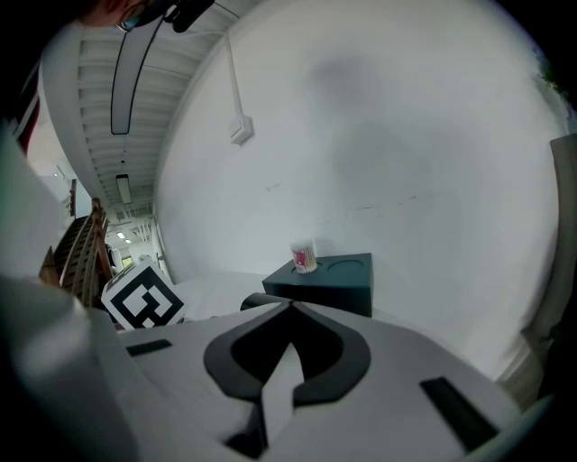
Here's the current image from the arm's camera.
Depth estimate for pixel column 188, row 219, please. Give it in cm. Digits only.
91
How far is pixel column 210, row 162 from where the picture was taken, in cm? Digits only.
60
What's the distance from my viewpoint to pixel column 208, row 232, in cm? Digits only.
74
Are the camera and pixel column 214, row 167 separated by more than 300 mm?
Yes
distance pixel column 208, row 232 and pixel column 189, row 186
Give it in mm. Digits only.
385
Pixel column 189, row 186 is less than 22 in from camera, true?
No
